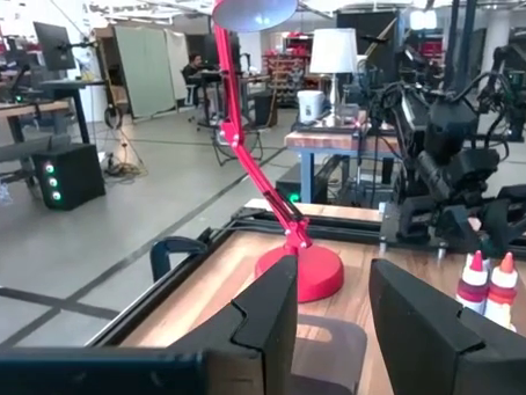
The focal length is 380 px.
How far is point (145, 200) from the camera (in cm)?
359.2
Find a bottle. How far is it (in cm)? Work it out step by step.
Location: (473, 283)
Endpoints: (460, 279), (487, 283)
Span in pixels = sqrt((487 - 460)^2 + (283 - 279)^2) = 27 px
Actual span: about 3.3 cm
Distance from the camera = focal length * actual span / span in pixels = 380 * 3.3 / 27 = 46.4 cm
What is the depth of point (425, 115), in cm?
65.9
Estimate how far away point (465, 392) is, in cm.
5.9
